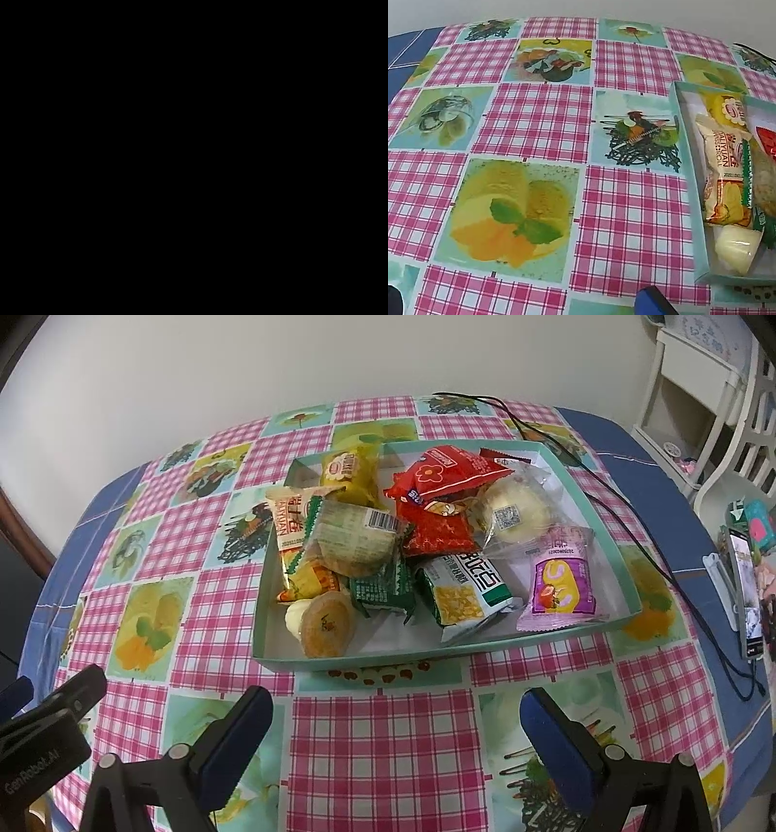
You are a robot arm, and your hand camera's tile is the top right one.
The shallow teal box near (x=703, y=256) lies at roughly 7.7 inches from the camera.
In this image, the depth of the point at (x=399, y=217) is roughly 9.1 inches.
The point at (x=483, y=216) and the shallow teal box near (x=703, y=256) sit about 7.5 inches from each other.
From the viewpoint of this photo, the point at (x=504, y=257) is 8.4 inches away.
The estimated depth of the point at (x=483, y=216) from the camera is 9.3 inches.
